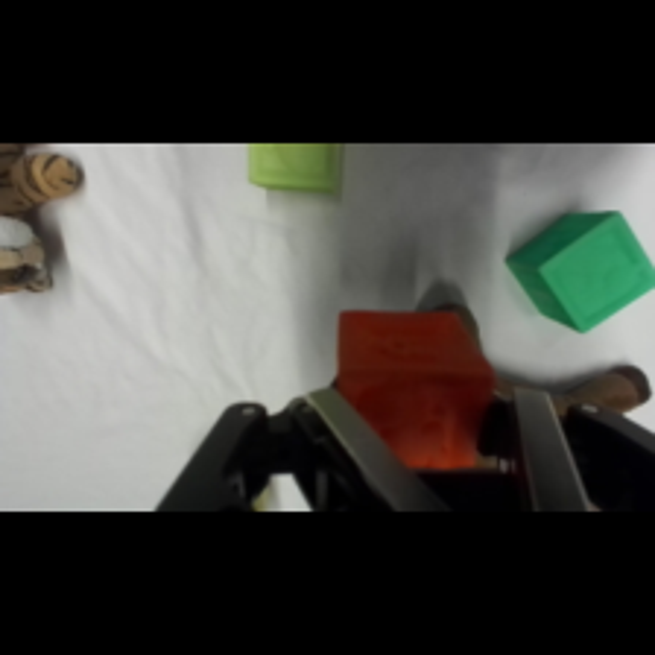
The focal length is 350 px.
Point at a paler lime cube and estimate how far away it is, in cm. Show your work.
Position in the image: (296, 165)
Edge pixels: (250, 169), (340, 169)
Size in the image = 340 - 250 = 90 px
Real size: about 5.4 cm
Depth = focal length * real size / size in the image = 350 * 5.4 / 90 = 21.0 cm
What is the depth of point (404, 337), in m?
0.145
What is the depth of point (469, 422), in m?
0.124
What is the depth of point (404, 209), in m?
0.262
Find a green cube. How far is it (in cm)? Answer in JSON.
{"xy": [583, 270], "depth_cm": 21.9}
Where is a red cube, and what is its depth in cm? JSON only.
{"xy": [413, 384], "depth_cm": 12.1}
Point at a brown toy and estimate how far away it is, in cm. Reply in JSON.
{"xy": [48, 176], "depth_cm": 24.4}
